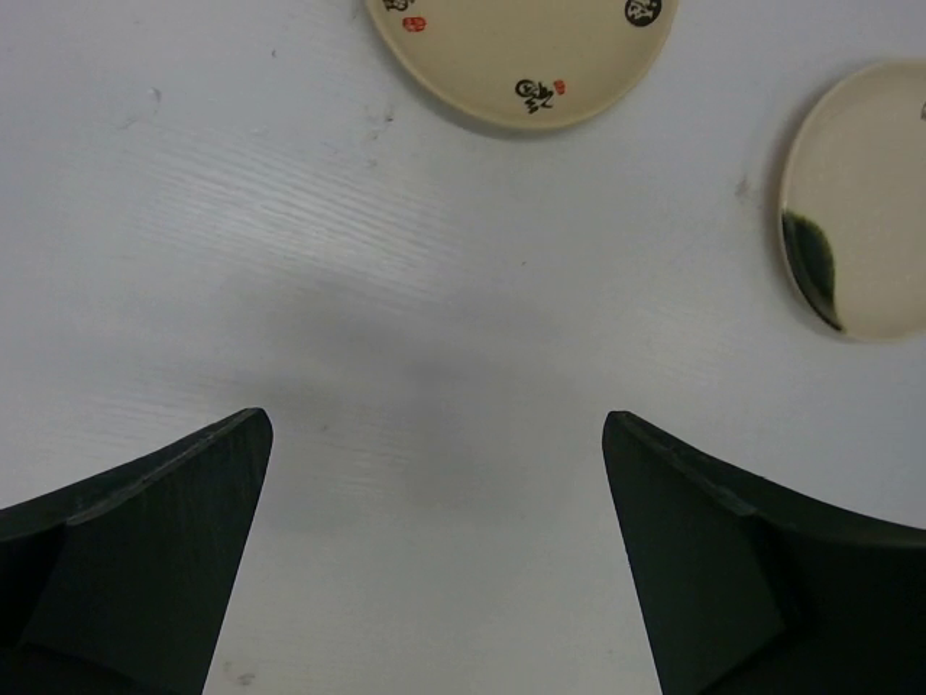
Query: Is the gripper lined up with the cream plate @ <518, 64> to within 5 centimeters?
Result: Yes
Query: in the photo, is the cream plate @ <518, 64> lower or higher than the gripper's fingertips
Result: The cream plate @ <518, 64> is higher in the photo.
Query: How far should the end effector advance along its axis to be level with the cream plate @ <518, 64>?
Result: 189 millimeters or so.
